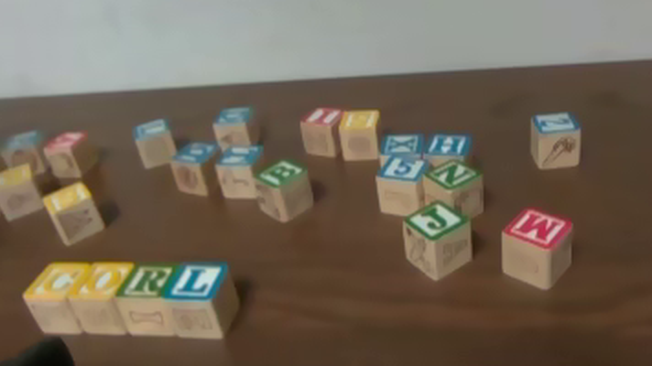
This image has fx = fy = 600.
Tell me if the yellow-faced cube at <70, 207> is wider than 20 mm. Yes
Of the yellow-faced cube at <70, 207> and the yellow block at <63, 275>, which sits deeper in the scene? It would be the yellow-faced cube.
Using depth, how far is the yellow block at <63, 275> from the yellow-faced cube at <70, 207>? Around 83 mm, point to point.
